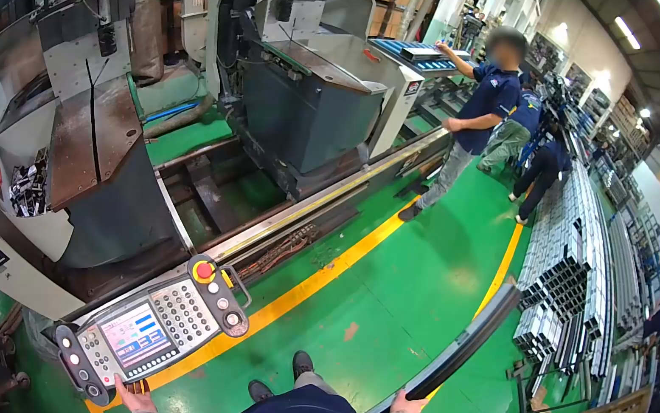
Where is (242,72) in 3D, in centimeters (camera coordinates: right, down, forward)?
(-50.6, -78.6, 132.5)

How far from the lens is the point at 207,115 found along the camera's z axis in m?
2.489

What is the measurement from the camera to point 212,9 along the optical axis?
1.181 meters

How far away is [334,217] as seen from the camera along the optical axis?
5.889 ft

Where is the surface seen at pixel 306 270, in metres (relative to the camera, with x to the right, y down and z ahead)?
(-0.154, 0.429, 1.724)

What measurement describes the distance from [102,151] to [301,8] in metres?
1.060

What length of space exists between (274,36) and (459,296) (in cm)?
228.7

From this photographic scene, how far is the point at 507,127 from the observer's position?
3061mm

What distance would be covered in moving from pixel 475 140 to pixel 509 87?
48.3 cm

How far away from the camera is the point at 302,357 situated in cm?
134.3

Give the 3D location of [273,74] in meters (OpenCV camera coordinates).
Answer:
(-0.255, -0.605, 1.073)

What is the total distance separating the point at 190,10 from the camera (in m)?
1.613

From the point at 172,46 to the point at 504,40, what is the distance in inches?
123.63

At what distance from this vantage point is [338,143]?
1.186 m

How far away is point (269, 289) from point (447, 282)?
1475 mm

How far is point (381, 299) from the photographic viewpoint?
68.28 inches

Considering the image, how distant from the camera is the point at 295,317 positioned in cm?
147.8
